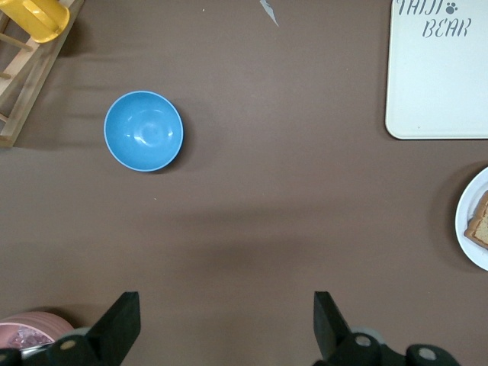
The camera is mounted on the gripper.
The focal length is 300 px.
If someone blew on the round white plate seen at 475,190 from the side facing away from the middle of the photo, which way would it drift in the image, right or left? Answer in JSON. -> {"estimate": "left"}
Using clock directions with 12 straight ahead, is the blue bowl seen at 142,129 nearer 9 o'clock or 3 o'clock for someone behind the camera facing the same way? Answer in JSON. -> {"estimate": "9 o'clock"}
